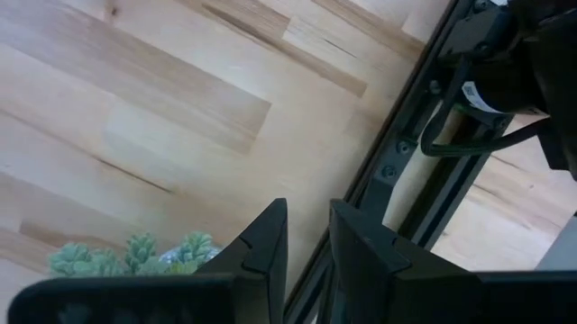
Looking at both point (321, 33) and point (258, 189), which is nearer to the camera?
point (321, 33)

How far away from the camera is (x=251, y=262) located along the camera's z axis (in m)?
0.06

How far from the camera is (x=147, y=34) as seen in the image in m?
0.20

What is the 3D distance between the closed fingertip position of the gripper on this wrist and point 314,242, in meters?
0.14

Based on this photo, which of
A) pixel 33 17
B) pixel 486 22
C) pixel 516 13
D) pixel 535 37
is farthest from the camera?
pixel 33 17

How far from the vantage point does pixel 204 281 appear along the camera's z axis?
35 millimetres

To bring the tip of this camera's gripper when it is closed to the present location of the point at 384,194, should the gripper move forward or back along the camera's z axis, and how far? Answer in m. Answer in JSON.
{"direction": "forward", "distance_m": 0.095}

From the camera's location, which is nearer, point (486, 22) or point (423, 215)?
point (486, 22)

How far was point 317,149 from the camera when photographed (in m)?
0.23

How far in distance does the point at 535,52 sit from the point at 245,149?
17.3 cm

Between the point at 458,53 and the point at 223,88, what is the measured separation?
0.496 ft

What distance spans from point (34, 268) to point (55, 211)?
56mm

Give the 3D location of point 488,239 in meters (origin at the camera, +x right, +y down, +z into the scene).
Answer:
(0.174, 0.068, 0.251)

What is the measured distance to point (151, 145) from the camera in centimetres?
22.1

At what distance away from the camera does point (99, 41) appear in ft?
0.67

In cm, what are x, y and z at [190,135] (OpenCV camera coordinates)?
(-7.2, -2.0, 22.1)

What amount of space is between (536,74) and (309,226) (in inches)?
6.92

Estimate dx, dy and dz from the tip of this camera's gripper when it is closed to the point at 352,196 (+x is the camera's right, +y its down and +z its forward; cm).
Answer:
(3.9, 0.8, 11.1)

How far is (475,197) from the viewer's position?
0.24 metres

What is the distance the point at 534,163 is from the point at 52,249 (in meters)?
0.40

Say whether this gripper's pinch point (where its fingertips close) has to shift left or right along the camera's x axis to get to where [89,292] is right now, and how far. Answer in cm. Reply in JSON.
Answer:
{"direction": "left", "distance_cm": 3.4}

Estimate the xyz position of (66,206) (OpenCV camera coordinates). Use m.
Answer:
(-0.173, 0.035, 0.228)

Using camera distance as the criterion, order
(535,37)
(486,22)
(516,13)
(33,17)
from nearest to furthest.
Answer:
(535,37) < (516,13) < (486,22) < (33,17)

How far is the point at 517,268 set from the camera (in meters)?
0.26

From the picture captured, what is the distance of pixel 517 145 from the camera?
0.766ft

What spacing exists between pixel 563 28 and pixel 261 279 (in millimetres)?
109

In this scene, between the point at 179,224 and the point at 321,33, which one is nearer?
the point at 321,33
